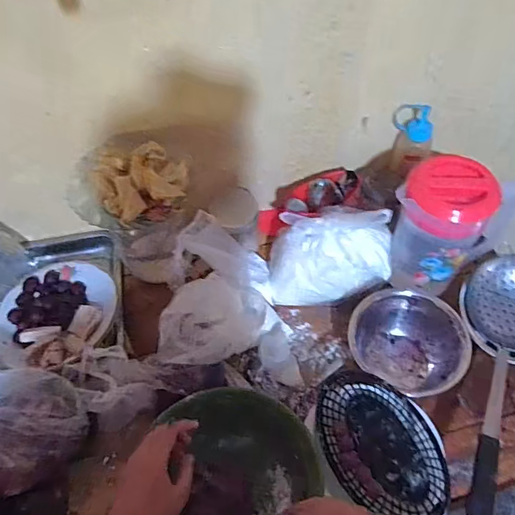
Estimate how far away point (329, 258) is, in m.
0.682
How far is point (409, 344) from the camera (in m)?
0.643
